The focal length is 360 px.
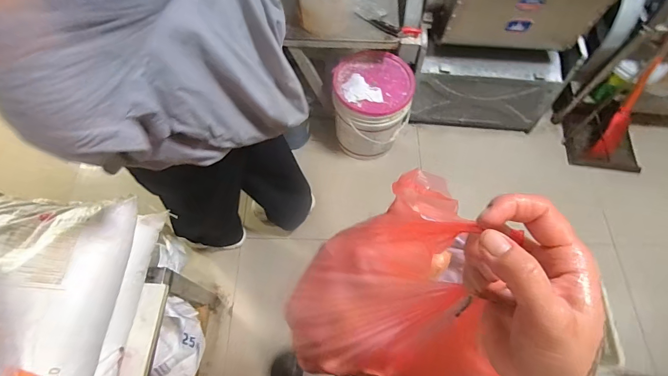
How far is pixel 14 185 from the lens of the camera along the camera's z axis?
1608 mm

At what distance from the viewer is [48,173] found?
1.69 m

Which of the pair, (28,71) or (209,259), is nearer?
(28,71)

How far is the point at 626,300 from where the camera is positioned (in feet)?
5.17

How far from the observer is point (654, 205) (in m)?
1.75

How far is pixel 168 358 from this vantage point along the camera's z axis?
1101 mm

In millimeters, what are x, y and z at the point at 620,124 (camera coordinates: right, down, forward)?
(1378, -304, 1711)

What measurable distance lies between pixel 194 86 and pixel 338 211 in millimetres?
1319

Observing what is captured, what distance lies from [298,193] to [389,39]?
708 millimetres

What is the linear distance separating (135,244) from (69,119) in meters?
0.46

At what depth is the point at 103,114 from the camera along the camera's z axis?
47.0 centimetres

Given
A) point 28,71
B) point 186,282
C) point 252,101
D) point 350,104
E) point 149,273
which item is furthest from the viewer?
point 350,104

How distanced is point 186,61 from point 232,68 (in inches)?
3.41

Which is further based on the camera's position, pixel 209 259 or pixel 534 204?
pixel 209 259

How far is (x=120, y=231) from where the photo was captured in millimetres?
766

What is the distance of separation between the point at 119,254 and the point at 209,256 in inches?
31.94

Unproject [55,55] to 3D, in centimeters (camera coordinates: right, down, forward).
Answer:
(-31.5, -15.0, 40.3)

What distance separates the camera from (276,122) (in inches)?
29.01

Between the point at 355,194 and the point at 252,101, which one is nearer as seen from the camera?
the point at 252,101

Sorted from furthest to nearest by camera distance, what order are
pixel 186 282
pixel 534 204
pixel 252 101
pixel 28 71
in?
1. pixel 186 282
2. pixel 252 101
3. pixel 28 71
4. pixel 534 204

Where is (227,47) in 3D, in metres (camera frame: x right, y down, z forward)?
(-0.186, -0.245, 0.624)

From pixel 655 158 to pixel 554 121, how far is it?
1.759ft

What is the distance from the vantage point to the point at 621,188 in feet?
6.08
